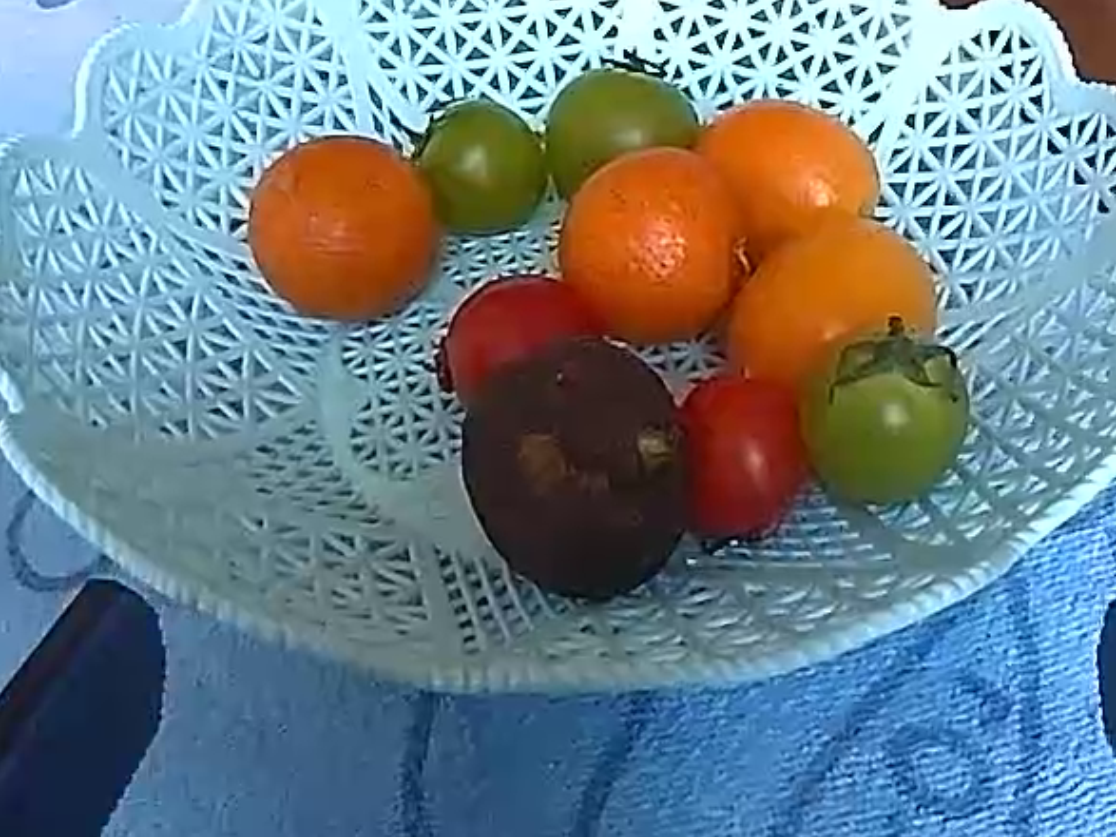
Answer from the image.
[request] To keep a napkin apart from the white lattice fruit basket @ (269, 465), which side of the photo, right or left, should it be placed on? Return JSON.
[reply] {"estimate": "right"}
[request] Suppose a bug flipped the camera feed horizontally. Would the green tomato @ (881, 404) then show up to the left or right of the dark round fruit @ (575, 457)? Return JSON.
[reply] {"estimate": "left"}
